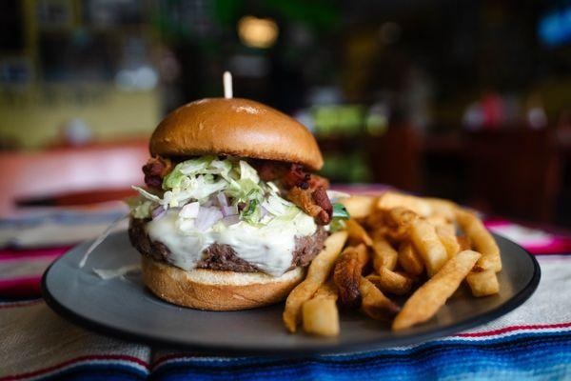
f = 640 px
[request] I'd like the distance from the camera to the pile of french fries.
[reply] 379 mm
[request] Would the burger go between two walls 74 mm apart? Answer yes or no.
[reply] no
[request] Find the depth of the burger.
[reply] 384 mm
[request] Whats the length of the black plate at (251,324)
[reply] 242 mm
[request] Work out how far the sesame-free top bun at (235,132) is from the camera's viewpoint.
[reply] 373 mm
